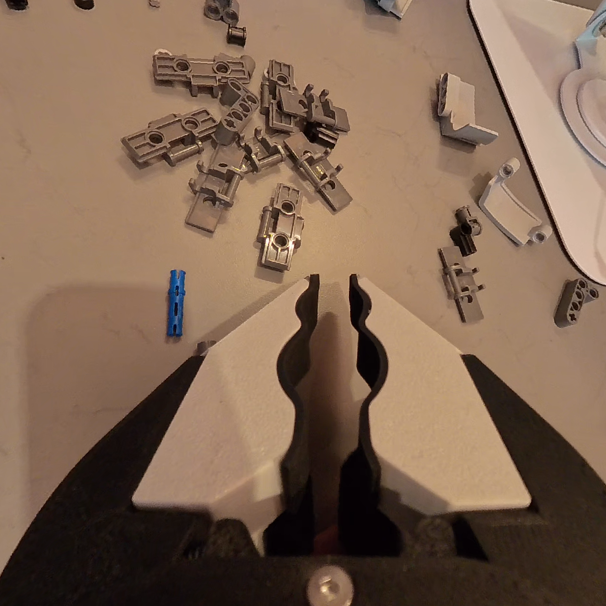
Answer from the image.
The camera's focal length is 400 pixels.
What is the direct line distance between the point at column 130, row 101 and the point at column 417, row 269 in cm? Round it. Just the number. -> 14
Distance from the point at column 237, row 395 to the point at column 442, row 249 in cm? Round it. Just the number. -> 14
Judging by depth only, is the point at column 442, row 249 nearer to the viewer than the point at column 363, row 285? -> No.
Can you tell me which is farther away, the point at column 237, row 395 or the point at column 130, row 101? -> point at column 130, row 101
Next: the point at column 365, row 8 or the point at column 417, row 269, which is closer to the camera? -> point at column 417, row 269
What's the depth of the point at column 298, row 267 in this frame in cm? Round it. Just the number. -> 17
